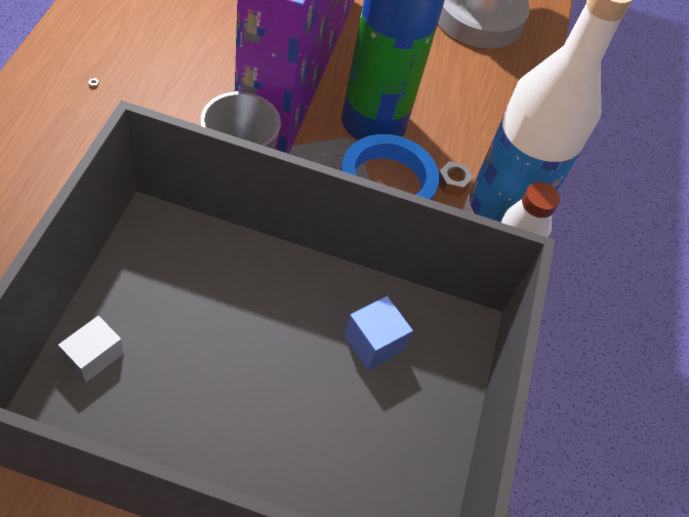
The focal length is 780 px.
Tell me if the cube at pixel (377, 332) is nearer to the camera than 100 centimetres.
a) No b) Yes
b
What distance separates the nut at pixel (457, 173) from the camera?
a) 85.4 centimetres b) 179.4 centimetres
a
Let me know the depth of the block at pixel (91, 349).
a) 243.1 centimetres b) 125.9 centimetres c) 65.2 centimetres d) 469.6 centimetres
c
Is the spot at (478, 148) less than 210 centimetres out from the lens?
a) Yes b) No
a
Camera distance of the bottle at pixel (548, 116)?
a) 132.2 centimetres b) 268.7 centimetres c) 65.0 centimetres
c
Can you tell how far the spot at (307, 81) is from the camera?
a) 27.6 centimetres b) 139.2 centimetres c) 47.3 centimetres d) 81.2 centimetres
d
